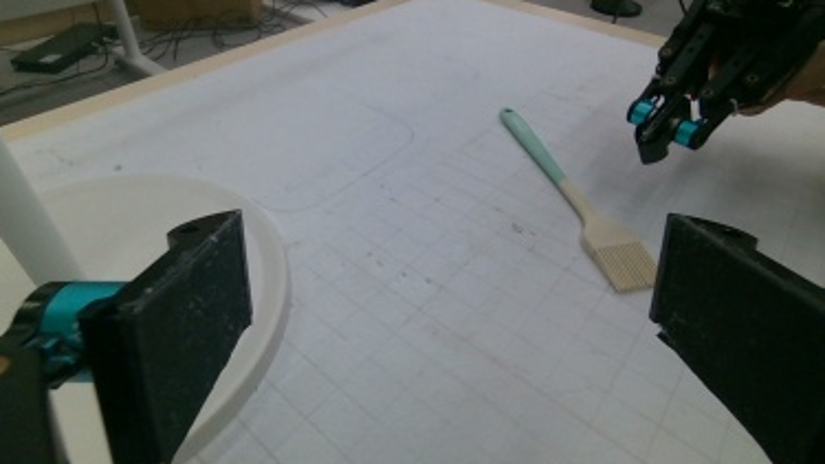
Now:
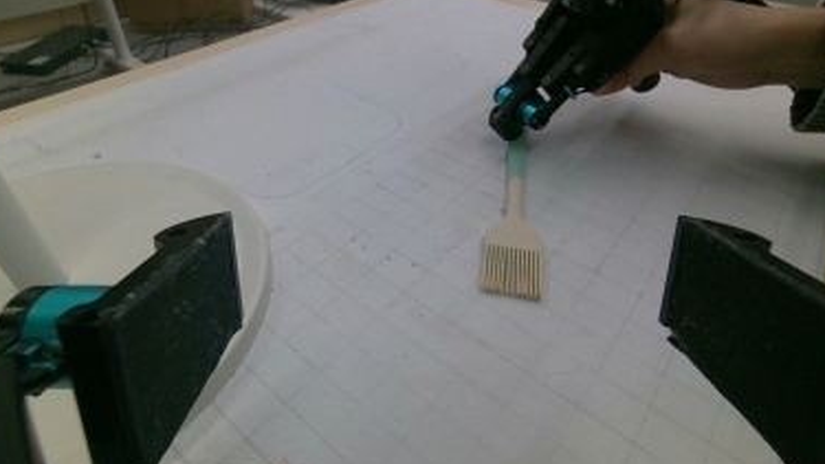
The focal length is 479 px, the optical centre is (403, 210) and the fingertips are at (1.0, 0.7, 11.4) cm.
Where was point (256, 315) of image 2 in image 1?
[277, 330]
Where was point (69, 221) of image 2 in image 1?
[94, 233]
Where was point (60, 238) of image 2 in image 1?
[86, 250]
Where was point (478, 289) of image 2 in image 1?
[491, 306]
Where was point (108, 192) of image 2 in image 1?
[131, 205]
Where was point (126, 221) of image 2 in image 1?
[149, 234]
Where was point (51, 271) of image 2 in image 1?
[74, 274]
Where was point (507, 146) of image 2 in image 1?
[518, 160]
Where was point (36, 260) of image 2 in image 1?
[60, 263]
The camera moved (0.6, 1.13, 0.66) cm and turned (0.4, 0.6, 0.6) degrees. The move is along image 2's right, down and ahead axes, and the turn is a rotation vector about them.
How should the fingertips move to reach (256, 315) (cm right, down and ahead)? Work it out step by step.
In image 1: (277, 330)
Lens distortion: small
Corrected for the turn = (277, 330) rotated by (-0.4, -0.6, -0.6) degrees = (273, 335)
Parallax in y = 335 - 315 = 20 px
Pixels from centre = 335 - 210 = 125 px
Depth = (focal length · move down - pixels from centre · move ahead) / parallax = (479 · 1.13 - 125 · 0.66) / 20 = (541.27 - 82.5) / 20 = 458.77 / 20 = 22.9 cm
Right of the camera = (x - centre x) · depth / focal length = (256 - 403) · 22.9 / 479 = -7.0 cm
Down from the camera = (y - centre y) · depth / focal length = (315 - 210) · 22.9 / 479 = 5.0 cm
From the fingertips = (right, down, depth) - fingertips = (-7.0, 5.0, 22.9) - (1.0, 0.7, 11.4) = (-8.0, 4.3, 11.5) cm
Would closing now pinch that exact spot? no
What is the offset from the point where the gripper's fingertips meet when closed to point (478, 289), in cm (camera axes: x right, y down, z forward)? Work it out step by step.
In image 1: (491, 306)
Lens distortion: small
Corrected for the turn = (491, 306) rotated by (-0.4, -0.6, -0.6) degrees = (487, 308)
Parallax in y = 308 - 289 = 19 px
Pixels from centre = 308 - 210 = 98 px
Depth = (focal length · move down - pixels from centre · move ahead) / parallax = (479 · 1.13 - 98 · 0.66) / 19 = (541.27 - 64.68) / 19 = 476.59 / 19 = 25.1 cm
Right of the camera = (x - centre x) · depth / focal length = (478 - 403) · 25.1 / 479 = 3.9 cm
Down from the camera = (y - centre y) · depth / focal length = (289 - 210) · 25.1 / 479 = 4.1 cm
From the fingertips = (right, down, depth) - fingertips = (3.9, 4.1, 25.1) - (1.0, 0.7, 11.4) = (2.9, 3.4, 13.7) cm
Would closing now pinch that exact spot? no
